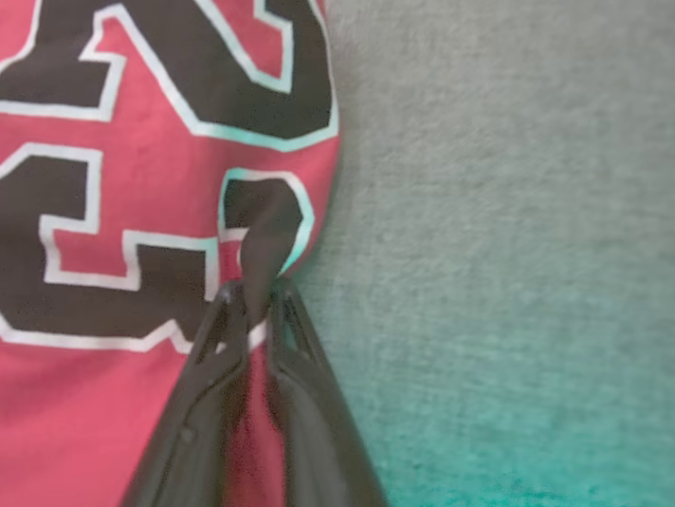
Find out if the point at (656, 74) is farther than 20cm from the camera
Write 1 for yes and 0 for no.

0

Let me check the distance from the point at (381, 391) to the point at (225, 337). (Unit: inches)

1.3in

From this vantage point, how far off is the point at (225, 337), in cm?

8.4cm

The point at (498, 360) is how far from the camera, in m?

0.094m

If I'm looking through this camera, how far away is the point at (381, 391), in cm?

9.3cm

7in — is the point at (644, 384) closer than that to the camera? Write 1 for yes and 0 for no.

1

